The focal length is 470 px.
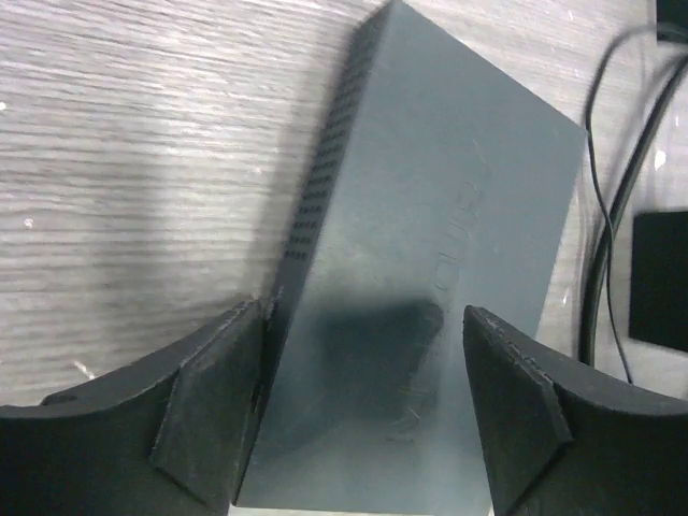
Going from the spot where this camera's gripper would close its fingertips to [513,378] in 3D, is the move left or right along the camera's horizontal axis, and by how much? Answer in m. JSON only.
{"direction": "right", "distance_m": 0.031}

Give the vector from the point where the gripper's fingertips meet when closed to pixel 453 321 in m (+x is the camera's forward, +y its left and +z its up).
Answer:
(0.009, -0.032, -0.003)

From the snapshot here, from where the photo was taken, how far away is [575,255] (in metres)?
0.219

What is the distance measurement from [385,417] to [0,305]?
0.113m

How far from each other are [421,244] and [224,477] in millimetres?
88

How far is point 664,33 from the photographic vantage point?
235mm

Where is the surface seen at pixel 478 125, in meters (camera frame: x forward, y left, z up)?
(0.158, -0.047, 0.046)

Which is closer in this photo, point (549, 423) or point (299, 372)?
point (549, 423)

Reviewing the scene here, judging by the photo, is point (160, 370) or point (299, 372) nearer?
point (160, 370)

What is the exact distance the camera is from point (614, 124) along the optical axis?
0.226m

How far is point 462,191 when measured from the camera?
6.13 inches

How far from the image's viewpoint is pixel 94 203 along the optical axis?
13.3cm

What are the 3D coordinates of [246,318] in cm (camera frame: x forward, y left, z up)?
(13.5, 2.8, -1.7)

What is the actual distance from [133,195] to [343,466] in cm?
10.3

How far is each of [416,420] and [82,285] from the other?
4.34 inches

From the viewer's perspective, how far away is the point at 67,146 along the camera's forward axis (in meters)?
0.130

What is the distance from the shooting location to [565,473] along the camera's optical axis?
2.89 inches

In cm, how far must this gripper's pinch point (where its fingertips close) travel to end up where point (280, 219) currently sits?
4.2

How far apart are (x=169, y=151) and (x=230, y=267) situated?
39 millimetres

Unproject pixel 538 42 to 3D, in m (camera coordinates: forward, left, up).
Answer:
(0.201, -0.086, 0.096)

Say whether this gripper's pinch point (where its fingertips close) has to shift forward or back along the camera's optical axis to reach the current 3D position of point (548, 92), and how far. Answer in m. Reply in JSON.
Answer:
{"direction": "forward", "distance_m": 0.056}

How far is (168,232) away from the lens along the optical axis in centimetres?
14.2

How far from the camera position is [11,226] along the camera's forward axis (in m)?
0.125

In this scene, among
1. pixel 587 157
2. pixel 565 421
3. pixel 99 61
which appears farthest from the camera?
pixel 587 157

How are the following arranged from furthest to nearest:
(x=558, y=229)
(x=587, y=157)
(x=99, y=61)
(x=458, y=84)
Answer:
1. (x=587, y=157)
2. (x=558, y=229)
3. (x=458, y=84)
4. (x=99, y=61)

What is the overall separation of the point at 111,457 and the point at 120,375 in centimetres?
2.7

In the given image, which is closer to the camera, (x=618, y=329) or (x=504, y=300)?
(x=504, y=300)
